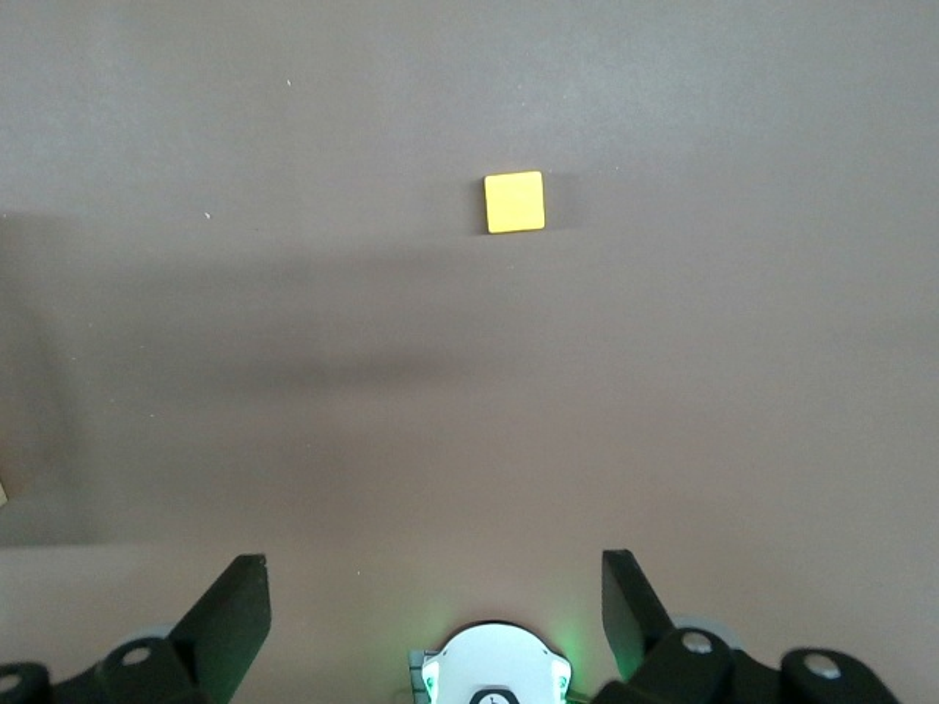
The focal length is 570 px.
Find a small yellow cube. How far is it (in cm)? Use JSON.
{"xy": [514, 194], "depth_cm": 51.3}
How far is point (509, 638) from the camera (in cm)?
68.6
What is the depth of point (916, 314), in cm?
56.7
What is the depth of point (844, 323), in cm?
57.2
